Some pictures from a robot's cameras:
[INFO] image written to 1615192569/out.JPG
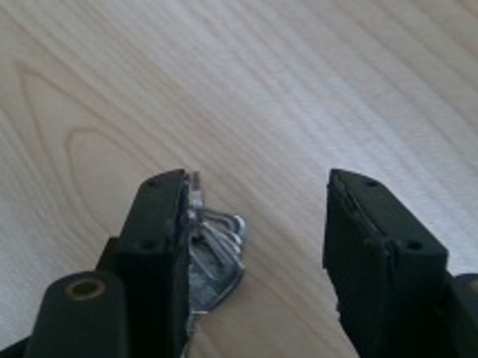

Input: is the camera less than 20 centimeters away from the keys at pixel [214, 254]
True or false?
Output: True.
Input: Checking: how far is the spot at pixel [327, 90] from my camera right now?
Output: 15.5 centimeters.
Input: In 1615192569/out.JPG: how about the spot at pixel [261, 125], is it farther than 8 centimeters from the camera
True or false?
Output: True.
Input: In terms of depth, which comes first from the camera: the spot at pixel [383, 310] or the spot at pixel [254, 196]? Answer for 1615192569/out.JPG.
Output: The spot at pixel [383, 310].
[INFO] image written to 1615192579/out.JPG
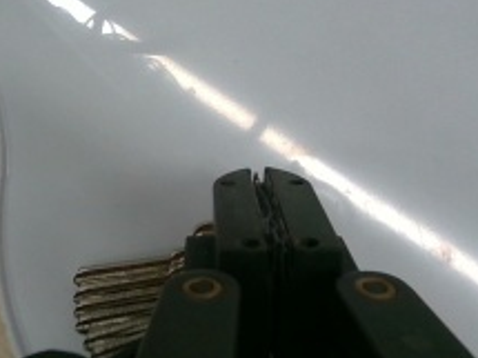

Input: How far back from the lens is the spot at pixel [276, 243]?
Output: 8.7 centimeters.
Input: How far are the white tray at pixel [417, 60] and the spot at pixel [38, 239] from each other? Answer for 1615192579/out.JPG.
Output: 11.1 centimeters.
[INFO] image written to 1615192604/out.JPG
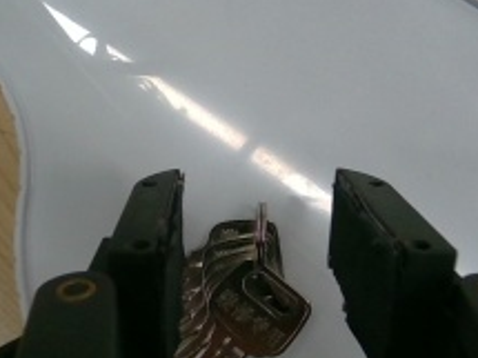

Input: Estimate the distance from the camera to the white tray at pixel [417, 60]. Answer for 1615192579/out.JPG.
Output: 13.1 centimeters.
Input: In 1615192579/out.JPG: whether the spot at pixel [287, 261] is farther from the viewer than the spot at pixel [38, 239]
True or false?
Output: False.
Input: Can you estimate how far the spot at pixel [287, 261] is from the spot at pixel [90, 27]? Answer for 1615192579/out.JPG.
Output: 8.9 centimeters.
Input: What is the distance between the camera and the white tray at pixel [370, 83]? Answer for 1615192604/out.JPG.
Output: 14.3 centimeters.
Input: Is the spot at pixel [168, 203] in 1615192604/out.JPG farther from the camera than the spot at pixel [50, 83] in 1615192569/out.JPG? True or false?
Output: False.
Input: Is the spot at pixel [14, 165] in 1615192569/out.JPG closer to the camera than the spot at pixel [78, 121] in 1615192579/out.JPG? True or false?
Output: False.
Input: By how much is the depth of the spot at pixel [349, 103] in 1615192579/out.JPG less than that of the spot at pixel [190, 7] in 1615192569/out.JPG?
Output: 3.1 centimeters.
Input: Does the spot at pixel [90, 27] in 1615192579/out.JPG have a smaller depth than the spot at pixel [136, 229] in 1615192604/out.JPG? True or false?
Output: False.
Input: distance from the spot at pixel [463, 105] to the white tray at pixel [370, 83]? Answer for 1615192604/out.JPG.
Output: 2.7 centimeters.
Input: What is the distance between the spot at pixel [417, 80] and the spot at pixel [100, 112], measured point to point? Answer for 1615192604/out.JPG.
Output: 9.3 centimeters.
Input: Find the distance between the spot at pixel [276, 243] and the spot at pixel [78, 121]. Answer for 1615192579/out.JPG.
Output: 7.0 centimeters.
